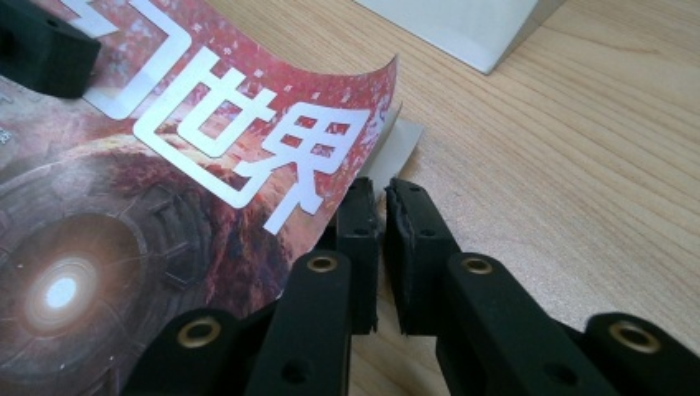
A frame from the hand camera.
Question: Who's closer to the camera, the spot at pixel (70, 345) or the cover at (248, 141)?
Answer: the spot at pixel (70, 345)

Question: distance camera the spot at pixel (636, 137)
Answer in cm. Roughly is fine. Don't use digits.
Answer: twelve centimetres

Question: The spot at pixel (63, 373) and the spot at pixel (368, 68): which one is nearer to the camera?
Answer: the spot at pixel (63, 373)

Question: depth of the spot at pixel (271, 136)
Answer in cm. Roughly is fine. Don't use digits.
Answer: ten centimetres

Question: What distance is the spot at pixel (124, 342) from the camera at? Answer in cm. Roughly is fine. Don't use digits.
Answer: eight centimetres

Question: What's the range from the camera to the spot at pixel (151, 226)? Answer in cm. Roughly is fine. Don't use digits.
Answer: nine centimetres

